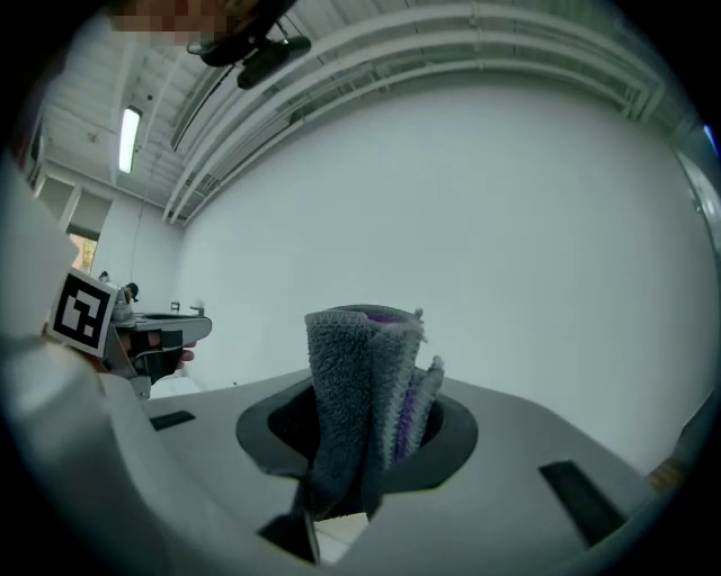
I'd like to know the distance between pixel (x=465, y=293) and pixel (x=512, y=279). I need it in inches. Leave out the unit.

6.2

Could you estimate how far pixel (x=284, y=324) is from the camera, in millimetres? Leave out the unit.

738

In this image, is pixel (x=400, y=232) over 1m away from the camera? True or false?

False.

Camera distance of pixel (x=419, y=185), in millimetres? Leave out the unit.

608

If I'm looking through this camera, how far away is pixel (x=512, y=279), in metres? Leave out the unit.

0.423

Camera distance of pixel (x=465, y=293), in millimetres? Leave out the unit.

477

